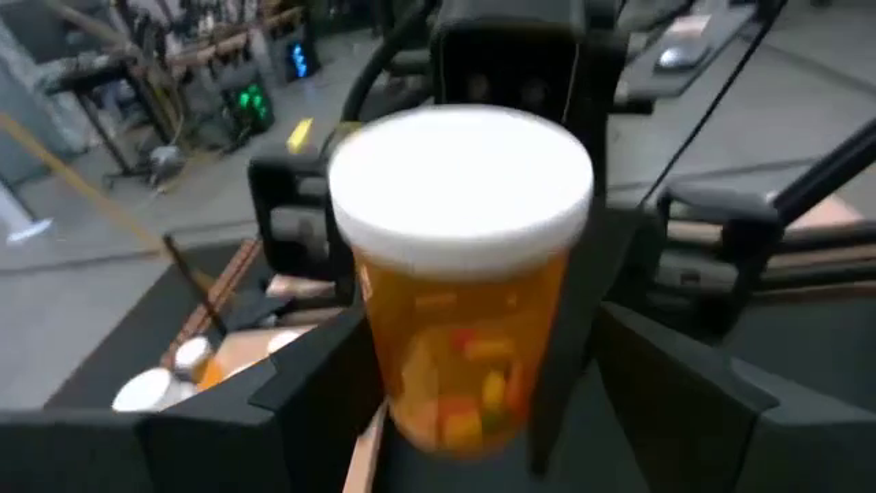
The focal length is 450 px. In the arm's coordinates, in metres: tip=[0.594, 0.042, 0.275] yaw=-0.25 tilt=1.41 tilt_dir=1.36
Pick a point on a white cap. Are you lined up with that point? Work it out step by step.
White cap: at (460, 180)
Where the gripper would land if it went straight down: (482, 328)
Gap right in the picture: about 0.003 m
Gap up in the picture: about -0.021 m, after correcting for the viewing angle (in raw pixels, the point is above the landing spot)
Picture right, in the arm's axes = (cos(yaw), sin(yaw)) = (cos(-0.25), sin(-0.25)) = (0.969, -0.247)
Picture up, in the arm's axes = (-sin(yaw), cos(yaw)) = (0.247, 0.969)
Move = gap right * picture right + gap up * picture up = 0.003 * (0.969, -0.247) + (-0.021) * (0.247, 0.969) = (-0.002, -0.021) m
Goal = tip + move = (0.594, 0.042) + (-0.002, -0.021) = (0.592, 0.021) m
Length of the move = sqrt((-0.002)^2 + (-0.021)^2) = 0.021 m
Lined up (within 0.02 m)? 0.021 >= 0.02, so no
